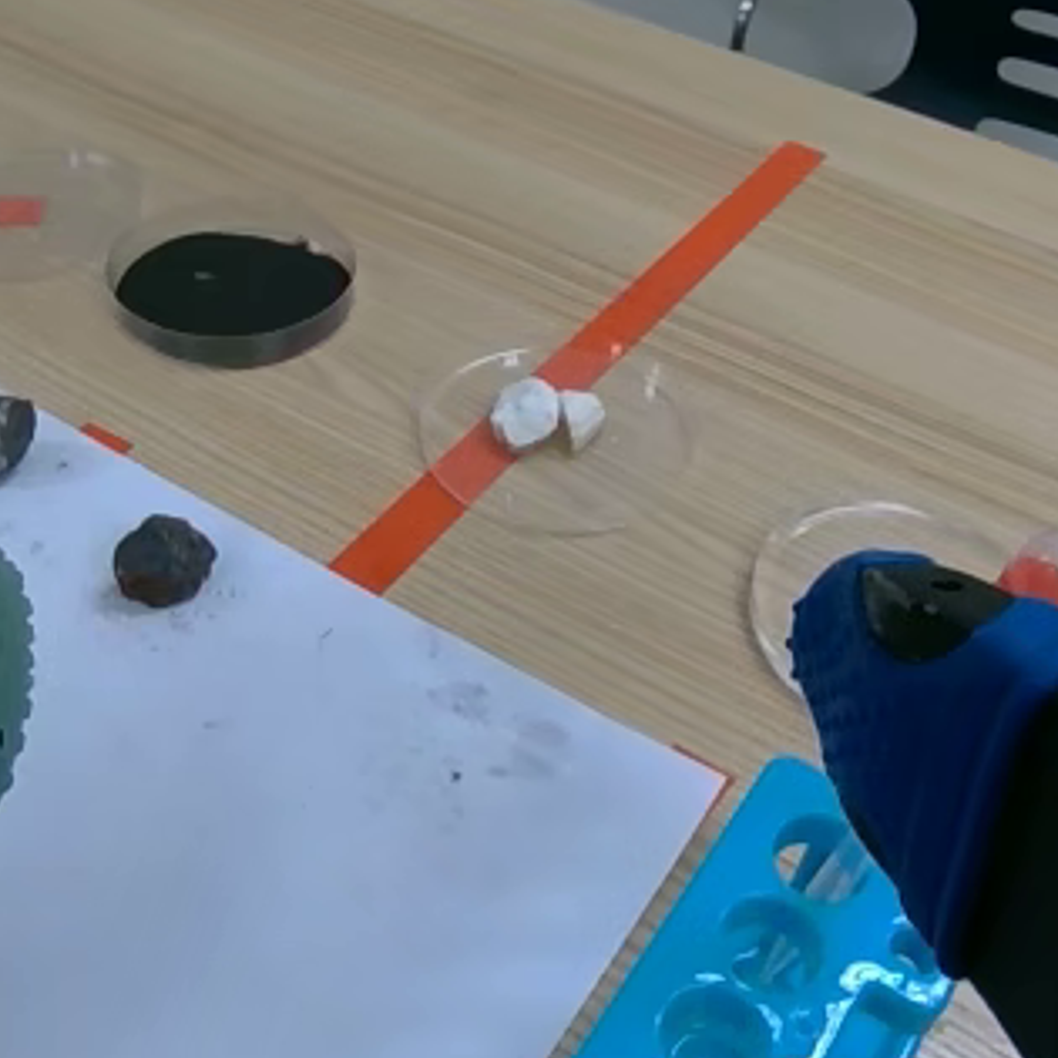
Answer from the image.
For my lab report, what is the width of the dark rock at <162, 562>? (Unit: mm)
approx. 25 mm
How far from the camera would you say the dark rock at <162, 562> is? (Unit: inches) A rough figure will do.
approx. 14 in
